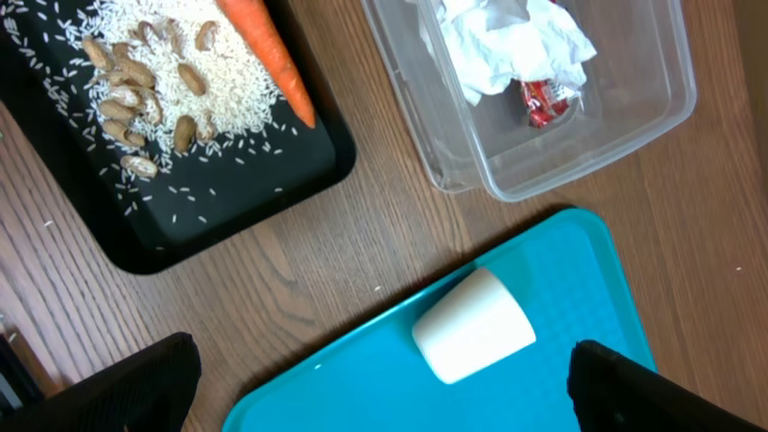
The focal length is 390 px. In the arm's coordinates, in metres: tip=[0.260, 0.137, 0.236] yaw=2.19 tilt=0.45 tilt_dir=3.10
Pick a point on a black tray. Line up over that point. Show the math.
Black tray: pixel (145, 241)
Where the gripper would land: (302, 226)
Offset right in the picture ~ -0.119 m
Offset up in the picture ~ -0.008 m
Picture right, in the arm's axes = (cos(yaw), sin(yaw)) = (cos(2.19), sin(2.19)) = (-0.580, 0.814)
Picture up, in the arm's axes = (-sin(yaw), cos(yaw)) = (-0.814, -0.580)
Move = offset right * picture right + offset up * picture up = -0.119 * (-0.580, 0.814) + (-0.008) * (-0.814, -0.580) = (0.076, -0.092) m
Target = tip + move = (0.260, 0.137) + (0.076, -0.092) = (0.336, 0.045) m
Length of the move = sqrt(0.076**2 + (-0.092)**2) = 0.119 m
Already lined up (within 0.02 m)? 0.119 >= 0.02, so no
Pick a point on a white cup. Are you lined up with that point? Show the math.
White cup: pixel (473, 330)
Where the gripper would land: (302, 226)
Offset right in the picture ~ 0.132 m
Offset up in the picture ~ -0.083 m
Picture right, in the arm's axes = (cos(yaw), sin(yaw)) = (cos(2.19), sin(2.19)) = (-0.580, 0.814)
Picture up, in the arm's axes = (-sin(yaw), cos(yaw)) = (-0.814, -0.580)
Move = offset right * picture right + offset up * picture up = 0.132 * (-0.580, 0.814) + (-0.083) * (-0.814, -0.580) = (-0.009, 0.156) m
Target = tip + move = (0.260, 0.137) + (-0.009, 0.156) = (0.251, 0.293) m
Length of the move = sqrt((-0.009)**2 + 0.156**2) = 0.156 m
Lined up (within 0.02 m)? 0.156 >= 0.02, so no
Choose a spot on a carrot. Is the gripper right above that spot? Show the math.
Carrot: pixel (265, 46)
Where the gripper would land: (302, 226)
Offset right in the picture ~ -0.026 m
Offset up in the picture ~ 0.135 m
Picture right, in the arm's axes = (cos(yaw), sin(yaw)) = (cos(2.19), sin(2.19)) = (-0.580, 0.814)
Picture up, in the arm's axes = (-sin(yaw), cos(yaw)) = (-0.814, -0.580)
Move = offset right * picture right + offset up * picture up = -0.026 * (-0.580, 0.814) + 0.135 * (-0.814, -0.580) = (-0.095, -0.099) m
Target = tip + move = (0.260, 0.137) + (-0.095, -0.099) = (0.165, 0.038) m
Length of the move = sqrt((-0.095)**2 + (-0.099)**2) = 0.137 m
Lined up (within 0.02 m)? 0.137 >= 0.02, so no
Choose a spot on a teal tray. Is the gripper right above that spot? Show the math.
Teal tray: pixel (364, 388)
Where the gripper would land: (302, 226)
Offset right in the picture ~ 0.054 m
Offset up in the picture ~ -0.152 m
Picture right, in the arm's axes = (cos(yaw), sin(yaw)) = (cos(2.19), sin(2.19)) = (-0.580, 0.814)
Picture up, in the arm's axes = (-sin(yaw), cos(yaw)) = (-0.814, -0.580)
Move = offset right * picture right + offset up * picture up = 0.054 * (-0.580, 0.814) + (-0.152) * (-0.814, -0.580) = (0.092, 0.132) m
Target = tip + move = (0.260, 0.137) + (0.092, 0.132) = (0.352, 0.269) m
Length of the move = sqrt(0.092**2 + 0.132**2) = 0.161 m
Lined up (within 0.02 m)? 0.161 >= 0.02, so no
